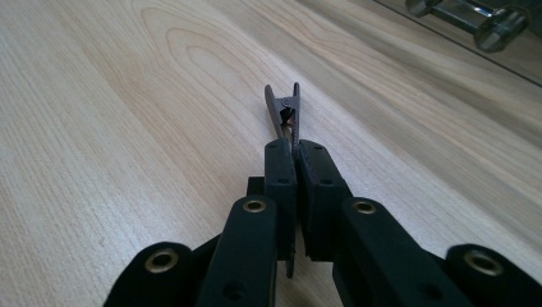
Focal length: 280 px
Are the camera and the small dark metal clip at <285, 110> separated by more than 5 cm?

Yes

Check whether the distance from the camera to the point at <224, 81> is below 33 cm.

Yes

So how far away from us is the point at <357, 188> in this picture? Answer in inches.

Around 4.3 in.

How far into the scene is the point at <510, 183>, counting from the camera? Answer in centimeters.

Around 10.8 cm.

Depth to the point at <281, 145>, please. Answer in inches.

Roughly 3.8 in from the viewpoint.

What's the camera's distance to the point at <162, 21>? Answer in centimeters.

It's roughly 16.8 cm from the lens.

